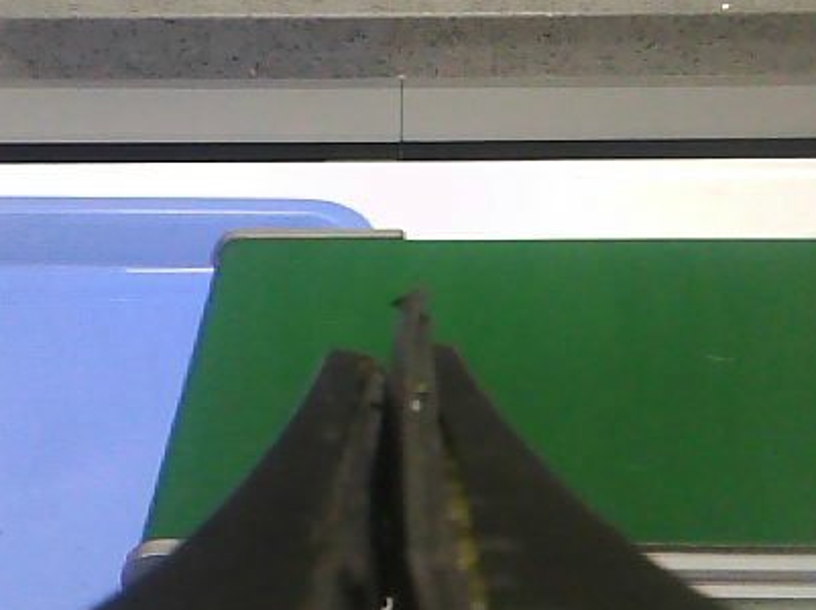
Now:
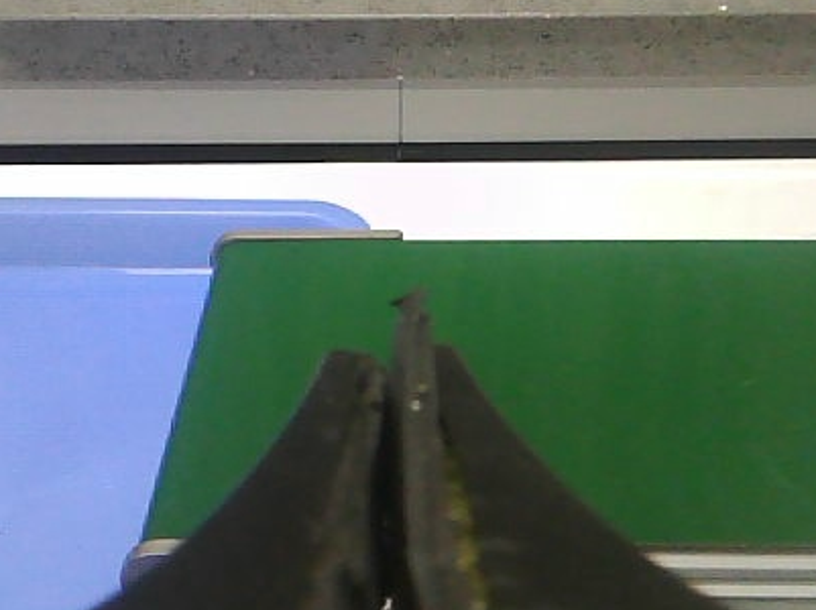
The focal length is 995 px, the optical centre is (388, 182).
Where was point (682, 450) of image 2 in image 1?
[684, 450]
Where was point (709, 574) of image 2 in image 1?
[709, 575]
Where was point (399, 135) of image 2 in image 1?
[401, 134]
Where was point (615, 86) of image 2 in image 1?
[617, 85]
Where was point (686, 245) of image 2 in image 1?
[688, 244]
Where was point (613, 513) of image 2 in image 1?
[615, 513]
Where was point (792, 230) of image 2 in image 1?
[794, 230]
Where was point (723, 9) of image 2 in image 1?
[726, 7]
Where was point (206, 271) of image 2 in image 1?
[207, 270]
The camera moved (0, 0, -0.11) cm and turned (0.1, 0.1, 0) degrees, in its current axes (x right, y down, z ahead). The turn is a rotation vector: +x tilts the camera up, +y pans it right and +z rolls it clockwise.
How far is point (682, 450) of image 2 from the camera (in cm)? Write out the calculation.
In image 1: (684, 450)
Lens distortion: small
Without the rotation = (684, 450) rotated by (-0.1, -0.1, 0) degrees = (682, 452)
Disparity in y = 452 - 450 = 2 px, too small to triangulate
Depth ≈ 32.0 cm
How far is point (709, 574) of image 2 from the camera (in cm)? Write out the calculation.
In image 1: (709, 575)
Lens distortion: small
Without the rotation = (709, 575) rotated by (-0.1, -0.1, 0) degrees = (707, 577)
Disparity in y = 577 - 574 = 3 px, too small to triangulate
Depth ≈ 29.2 cm
